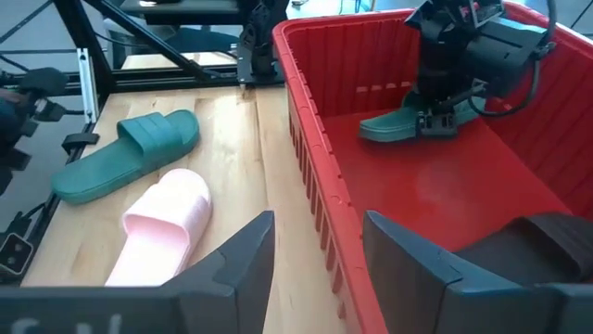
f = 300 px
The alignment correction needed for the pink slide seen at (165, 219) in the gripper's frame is 0.18 meters to the left and 0.14 meters down.
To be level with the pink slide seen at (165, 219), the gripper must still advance 0.25 meters.
